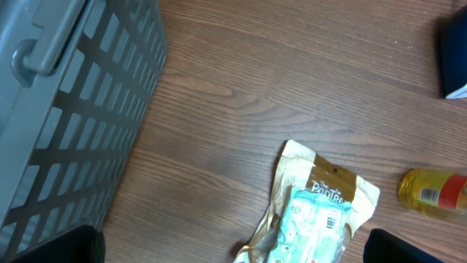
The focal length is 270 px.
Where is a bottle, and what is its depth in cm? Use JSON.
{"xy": [449, 195], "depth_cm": 31.4}
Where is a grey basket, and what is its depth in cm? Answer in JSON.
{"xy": [64, 127], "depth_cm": 18.2}
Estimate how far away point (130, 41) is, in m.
0.238
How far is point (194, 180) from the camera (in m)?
0.392
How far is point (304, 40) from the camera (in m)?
0.405
